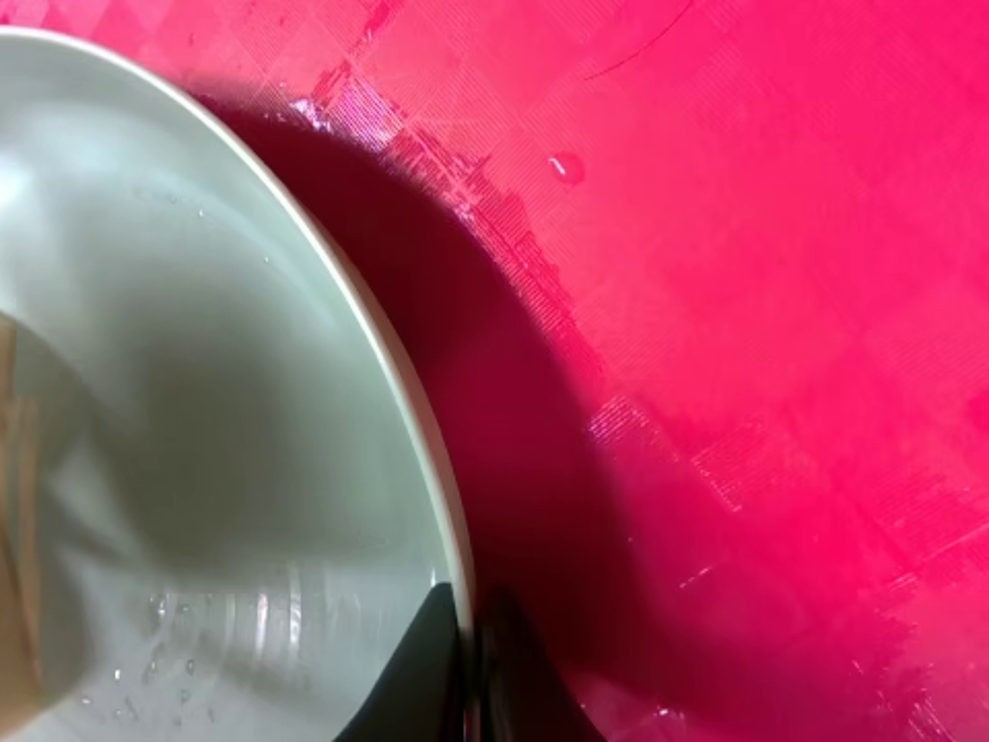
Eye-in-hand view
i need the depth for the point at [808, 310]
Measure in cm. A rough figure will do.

The depth is 8 centimeters.

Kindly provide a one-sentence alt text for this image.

Dark gripper fingers straddle the rim of a pale round vessel on a bright pink patterned surface.

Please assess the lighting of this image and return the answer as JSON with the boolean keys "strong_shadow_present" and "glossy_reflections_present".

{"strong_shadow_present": true, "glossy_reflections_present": true}

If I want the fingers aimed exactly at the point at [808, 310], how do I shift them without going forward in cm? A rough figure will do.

Go 4 centimeters to the right and 4 centimeters up.

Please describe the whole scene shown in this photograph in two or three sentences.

A pale, glossy round vessel with small droplets inside it occupies the left side of the view, with a tan object partly visible at the far left edge. It casts a dark shadow on a bright pink, shiny surface that has a fine diamond pattern and a few wet spots. Two dark gripper fingers reach in from the bottom, on either side of the vessel's rim.

